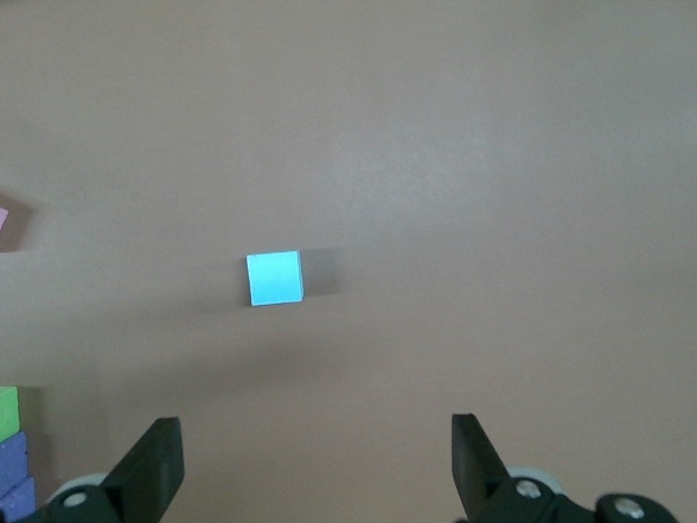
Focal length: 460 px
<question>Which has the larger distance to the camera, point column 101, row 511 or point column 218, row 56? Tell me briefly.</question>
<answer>Point column 218, row 56, I'd say.</answer>
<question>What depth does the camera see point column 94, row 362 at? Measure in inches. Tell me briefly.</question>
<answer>23.3 in or so.</answer>
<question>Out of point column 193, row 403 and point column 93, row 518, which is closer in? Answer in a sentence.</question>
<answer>Point column 93, row 518 is in front.</answer>
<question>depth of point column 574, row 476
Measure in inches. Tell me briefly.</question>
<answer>Looks like 24.6 in.</answer>
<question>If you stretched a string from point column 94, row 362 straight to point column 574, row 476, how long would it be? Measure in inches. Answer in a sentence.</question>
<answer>They're about 25.9 in apart.</answer>
